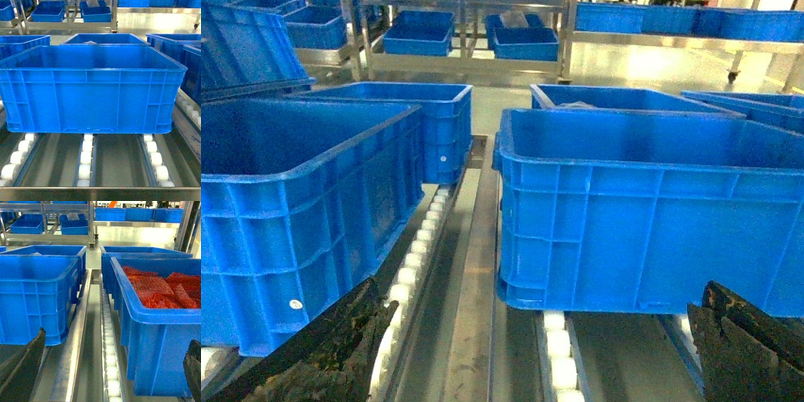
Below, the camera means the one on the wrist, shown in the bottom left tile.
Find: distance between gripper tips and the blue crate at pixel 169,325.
149 millimetres
